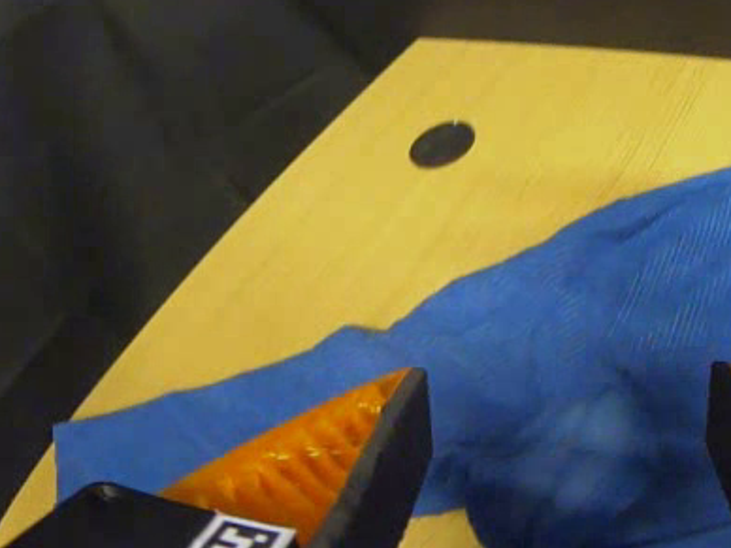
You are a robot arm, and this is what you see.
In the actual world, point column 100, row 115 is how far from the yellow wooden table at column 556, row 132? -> ~59.6 cm
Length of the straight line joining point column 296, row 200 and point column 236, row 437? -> ~22.6 cm
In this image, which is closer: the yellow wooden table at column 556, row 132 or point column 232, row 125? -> The yellow wooden table at column 556, row 132
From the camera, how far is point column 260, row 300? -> ~43.2 cm
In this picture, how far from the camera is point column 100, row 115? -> ~71.6 cm
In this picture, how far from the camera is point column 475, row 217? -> ~38.4 cm
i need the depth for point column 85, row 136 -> ~74.1 cm
